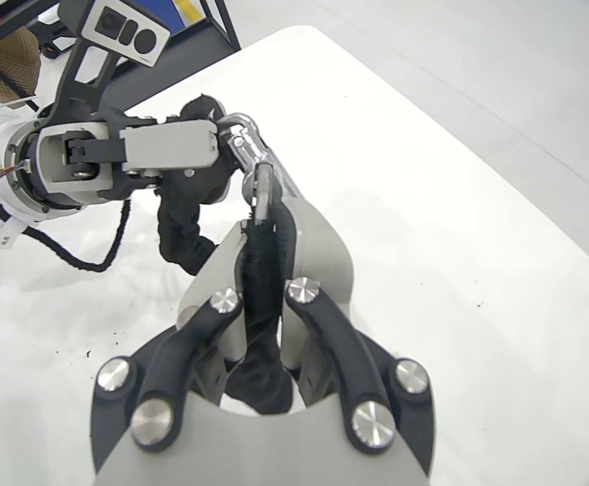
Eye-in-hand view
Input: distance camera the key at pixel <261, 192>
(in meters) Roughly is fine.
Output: around 0.12 meters
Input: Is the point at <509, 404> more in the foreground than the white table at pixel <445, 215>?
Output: yes
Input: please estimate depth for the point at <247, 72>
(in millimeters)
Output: around 449 millimeters
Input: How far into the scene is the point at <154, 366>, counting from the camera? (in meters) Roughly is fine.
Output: around 0.07 meters
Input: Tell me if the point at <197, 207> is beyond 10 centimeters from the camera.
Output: yes
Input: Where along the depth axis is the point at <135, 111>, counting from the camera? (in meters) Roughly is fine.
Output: around 0.47 meters
